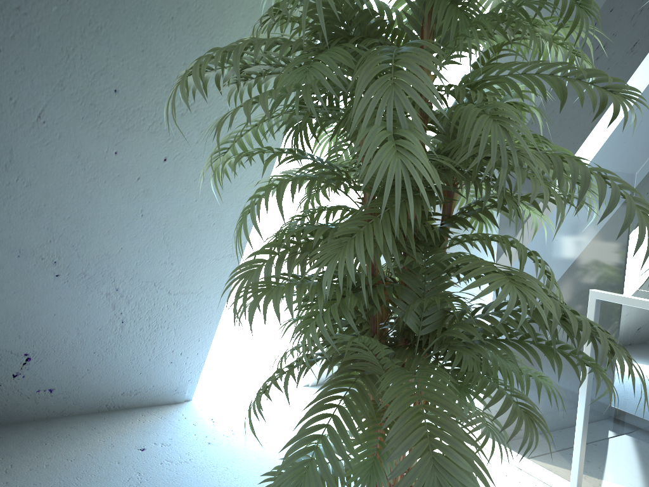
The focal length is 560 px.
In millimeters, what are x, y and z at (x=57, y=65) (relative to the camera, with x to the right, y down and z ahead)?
(-756, -504, 1594)

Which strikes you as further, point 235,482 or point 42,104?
point 235,482

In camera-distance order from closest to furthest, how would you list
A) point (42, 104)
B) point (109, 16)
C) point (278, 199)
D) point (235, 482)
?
point (278, 199)
point (109, 16)
point (42, 104)
point (235, 482)

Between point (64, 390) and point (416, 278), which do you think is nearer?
point (416, 278)

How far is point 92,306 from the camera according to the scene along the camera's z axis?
7.51 feet

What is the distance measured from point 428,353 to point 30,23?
1330 millimetres

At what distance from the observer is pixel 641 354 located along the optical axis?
79.0 inches

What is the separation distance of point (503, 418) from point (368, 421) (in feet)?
5.48

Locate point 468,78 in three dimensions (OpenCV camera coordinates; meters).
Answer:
(0.33, -0.37, 1.28)

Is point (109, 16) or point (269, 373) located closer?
point (109, 16)

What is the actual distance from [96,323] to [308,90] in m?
1.75

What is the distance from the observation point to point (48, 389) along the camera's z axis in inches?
100

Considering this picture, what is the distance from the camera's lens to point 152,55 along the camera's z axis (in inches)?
65.8

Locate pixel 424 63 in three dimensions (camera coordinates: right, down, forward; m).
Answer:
(0.16, -0.30, 0.93)

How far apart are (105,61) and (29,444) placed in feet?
5.64

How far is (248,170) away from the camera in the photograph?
2.10 metres

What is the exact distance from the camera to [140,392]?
2.82 m

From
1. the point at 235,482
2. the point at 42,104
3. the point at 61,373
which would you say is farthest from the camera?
the point at 61,373

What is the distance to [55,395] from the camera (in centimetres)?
259

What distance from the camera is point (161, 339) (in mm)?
2590

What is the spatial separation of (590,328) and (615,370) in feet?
4.26

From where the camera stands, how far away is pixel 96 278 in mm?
2191

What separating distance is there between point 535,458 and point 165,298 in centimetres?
173
